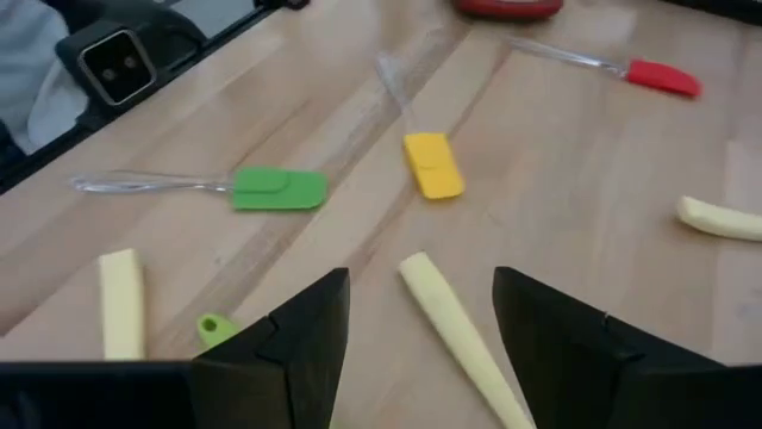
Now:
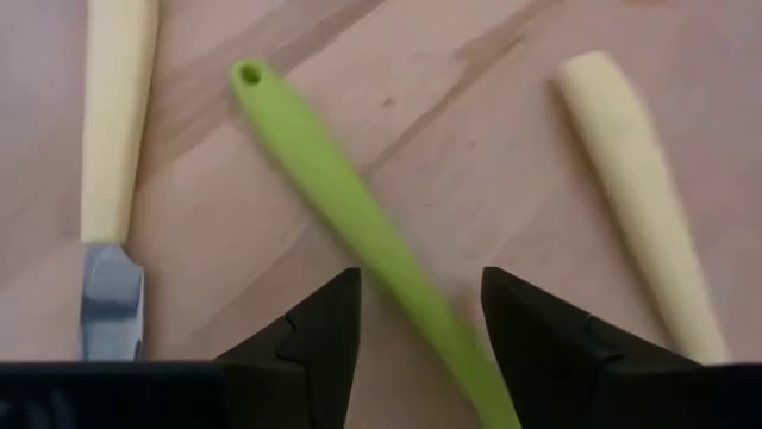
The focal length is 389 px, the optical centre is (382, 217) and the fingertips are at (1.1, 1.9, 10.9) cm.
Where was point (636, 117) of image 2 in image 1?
[448, 294]
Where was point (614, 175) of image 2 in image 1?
[443, 331]
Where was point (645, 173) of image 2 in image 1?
[459, 326]
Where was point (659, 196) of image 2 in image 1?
[471, 339]
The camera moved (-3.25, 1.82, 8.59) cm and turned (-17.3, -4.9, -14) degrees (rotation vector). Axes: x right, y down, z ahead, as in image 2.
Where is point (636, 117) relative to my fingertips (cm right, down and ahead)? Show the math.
Same point in image 1: (448, 294)
Lens distortion: small
Without the rotation = (448, 294) rotated by (17.3, 4.9, 14) degrees = (475, 195)
Parallax in x = 475 - 636 = -161 px
Pixels from centre = 475 - 382 = 93 px
Depth = (focal length * move right - pixels from centre * move ahead) / parallax = (389 * (-3.25) - 93 * 8.59) / (-161) = (-1264.25 - 798.87) / (-161) = -2063.12 / (-161) = 12.8 cm
Right of the camera = (x - centre x) * depth / focal length = (636 - 382) * 12.8 / 389 = 8.4 cm
Down from the camera = (y - centre y) * depth / focal length = (117 - 217) * 12.8 / 389 = -3.3 cm
From the fingertips = (right, down, depth) - fingertips = (8.4, -3.3, 12.8) - (1.1, 1.9, 10.9) = (7.3, -5.2, 1.9) cm
Is that point where the fingertips would close? no
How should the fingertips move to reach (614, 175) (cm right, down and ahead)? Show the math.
Same point in image 1: (443, 331)
Lens distortion: small
Without the rotation = (443, 331) rotated by (17.3, 4.9, 14) degrees = (459, 227)
Parallax in x = 459 - 614 = -155 px
Pixels from centre = 459 - 382 = 77 px
Depth = (focal length * move right - pixels from centre * move ahead) / parallax = (389 * (-3.25) - 77 * 8.59) / (-155) = (-1264.25 - 661.43) / (-155) = -1925.68 / (-155) = 12.4 cm
Right of the camera = (x - centre x) * depth / focal length = (614 - 382) * 12.4 / 389 = 7.4 cm
Down from the camera = (y - centre y) * depth / focal length = (175 - 217) * 12.4 / 389 = -1.3 cm
From the fingertips = (right, down, depth) - fingertips = (7.4, -1.3, 12.4) - (1.1, 1.9, 10.9) = (6.3, -3.2, 1.5) cm
Is that point where the fingertips would close? no
